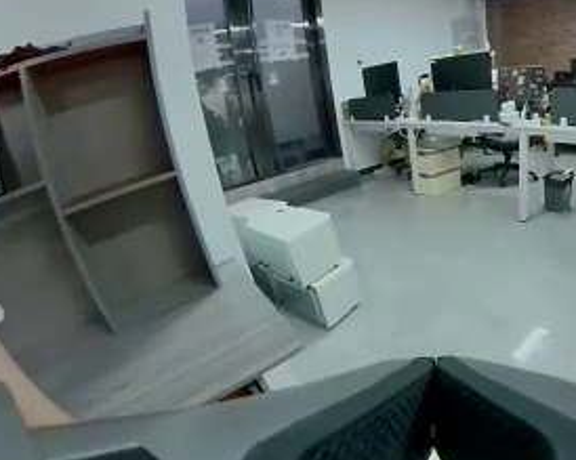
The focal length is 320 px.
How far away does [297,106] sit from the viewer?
144.54 inches

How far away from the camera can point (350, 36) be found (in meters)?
3.519

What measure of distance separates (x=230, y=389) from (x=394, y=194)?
9.669 feet

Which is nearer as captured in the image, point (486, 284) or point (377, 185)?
point (486, 284)

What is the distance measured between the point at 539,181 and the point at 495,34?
314.8cm

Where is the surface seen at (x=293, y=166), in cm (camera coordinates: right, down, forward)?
(4.4, -74.1, 387.9)

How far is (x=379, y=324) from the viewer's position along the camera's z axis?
1.551 metres

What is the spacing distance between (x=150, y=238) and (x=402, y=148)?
333.2 centimetres

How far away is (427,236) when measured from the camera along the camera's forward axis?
2184 mm

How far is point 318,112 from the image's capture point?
12.362 feet

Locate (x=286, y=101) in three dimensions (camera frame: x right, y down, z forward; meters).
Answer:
(-0.074, -1.443, 3.624)

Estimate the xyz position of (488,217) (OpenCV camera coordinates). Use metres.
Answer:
(1.536, -0.084, 2.144)

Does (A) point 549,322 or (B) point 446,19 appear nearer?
(A) point 549,322

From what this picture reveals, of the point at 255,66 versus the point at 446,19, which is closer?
the point at 255,66

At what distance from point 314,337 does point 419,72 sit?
396.0 centimetres

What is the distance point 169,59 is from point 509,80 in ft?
7.185

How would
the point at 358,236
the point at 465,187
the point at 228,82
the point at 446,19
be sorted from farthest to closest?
the point at 446,19 → the point at 228,82 → the point at 465,187 → the point at 358,236

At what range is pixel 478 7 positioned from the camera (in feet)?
12.665

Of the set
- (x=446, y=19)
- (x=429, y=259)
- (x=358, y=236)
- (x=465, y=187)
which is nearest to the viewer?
(x=429, y=259)

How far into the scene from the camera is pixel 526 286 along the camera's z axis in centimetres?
135.6

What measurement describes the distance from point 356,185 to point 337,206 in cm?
65.4

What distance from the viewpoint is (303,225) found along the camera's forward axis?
152.0 centimetres

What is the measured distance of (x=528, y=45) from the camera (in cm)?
334.6
